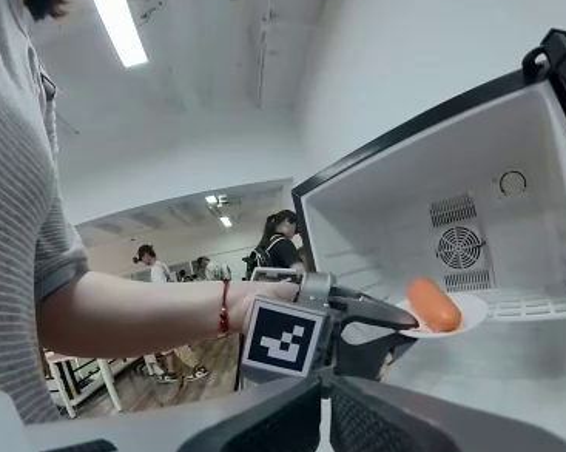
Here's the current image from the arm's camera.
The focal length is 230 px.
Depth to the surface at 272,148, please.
Looks like 298.3 cm.
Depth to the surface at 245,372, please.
Looks like 15.4 cm.
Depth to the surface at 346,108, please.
Looks like 174.1 cm.
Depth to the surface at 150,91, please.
Looks like 258.2 cm.
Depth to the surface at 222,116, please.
Looks like 297.6 cm.
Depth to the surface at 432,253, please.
Looks like 41.0 cm.
